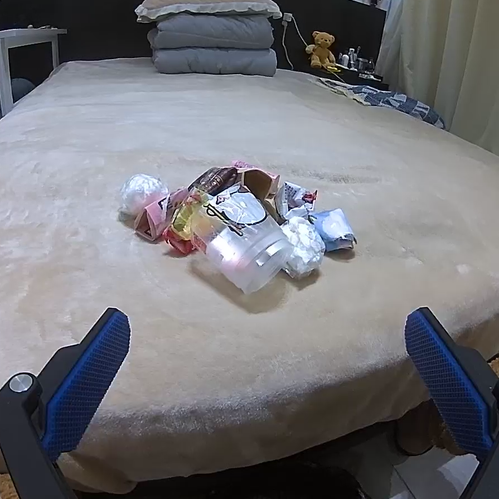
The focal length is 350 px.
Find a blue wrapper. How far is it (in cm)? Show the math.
Location: (335, 226)
Opposite edges: (324, 211), (342, 248)
Apparent size = sqrt((342 - 324)**2 + (248 - 211)**2) = 41 px
True size ~ 4.6 cm
Distance = focal length * true size / apparent size = 350 * 4.6 / 41 = 39.3 cm
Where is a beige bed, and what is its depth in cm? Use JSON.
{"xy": [45, 267], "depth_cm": 25.9}
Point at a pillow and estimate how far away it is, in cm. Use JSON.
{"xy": [212, 36], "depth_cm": 143.9}
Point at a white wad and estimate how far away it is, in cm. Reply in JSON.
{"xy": [304, 242], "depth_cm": 31.6}
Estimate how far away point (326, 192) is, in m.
0.480
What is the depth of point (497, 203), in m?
0.568
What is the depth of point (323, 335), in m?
0.272
